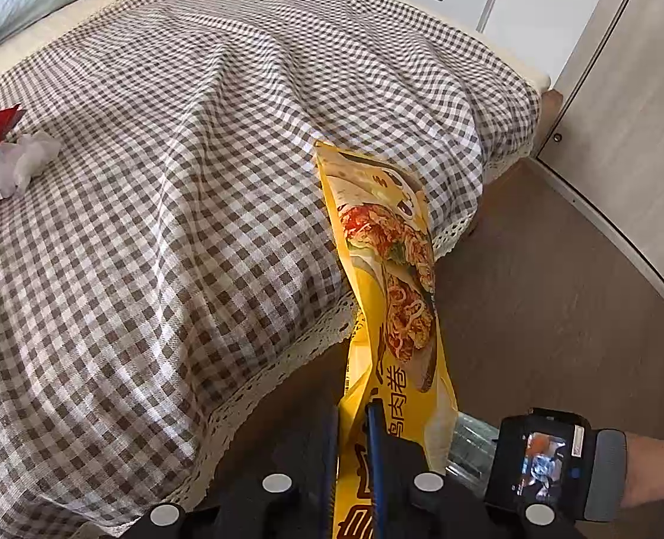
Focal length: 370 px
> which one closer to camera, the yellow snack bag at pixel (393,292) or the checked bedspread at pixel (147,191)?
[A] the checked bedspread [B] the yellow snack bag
B
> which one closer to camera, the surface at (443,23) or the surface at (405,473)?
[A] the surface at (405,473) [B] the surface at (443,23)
A
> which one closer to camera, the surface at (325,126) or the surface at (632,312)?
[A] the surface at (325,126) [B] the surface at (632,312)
A
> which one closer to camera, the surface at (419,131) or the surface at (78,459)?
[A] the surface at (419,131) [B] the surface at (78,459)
B
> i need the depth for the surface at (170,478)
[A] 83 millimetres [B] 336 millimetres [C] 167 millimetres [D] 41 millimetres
C
